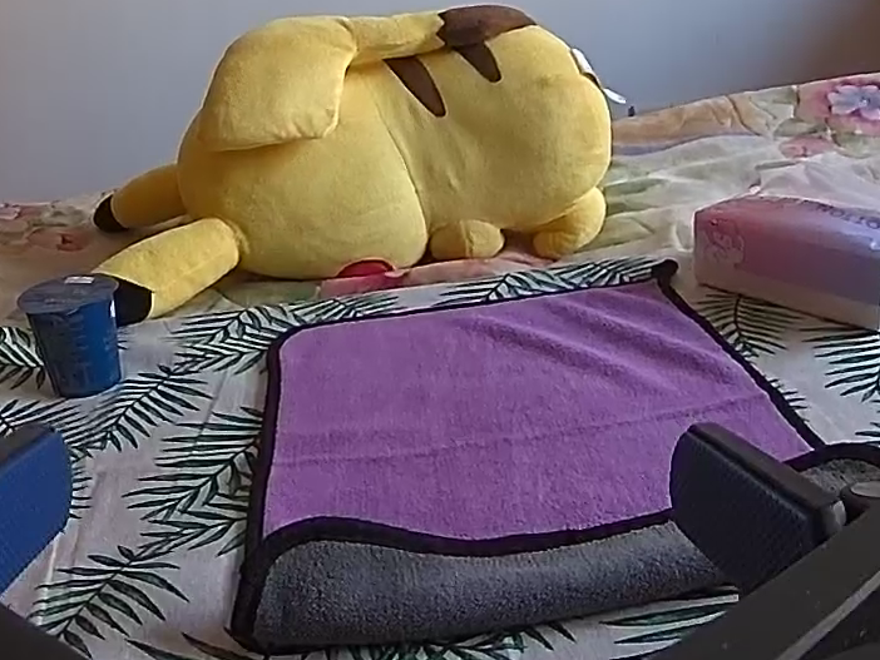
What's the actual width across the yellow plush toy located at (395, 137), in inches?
about 8.6 in
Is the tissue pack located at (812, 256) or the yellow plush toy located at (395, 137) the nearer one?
the tissue pack
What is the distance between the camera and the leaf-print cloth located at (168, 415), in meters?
about 0.557 m
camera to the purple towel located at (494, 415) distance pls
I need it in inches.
about 20.1 in
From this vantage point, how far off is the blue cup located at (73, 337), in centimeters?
about 57.4 cm
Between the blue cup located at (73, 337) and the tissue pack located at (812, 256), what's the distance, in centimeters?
about 48.6 cm
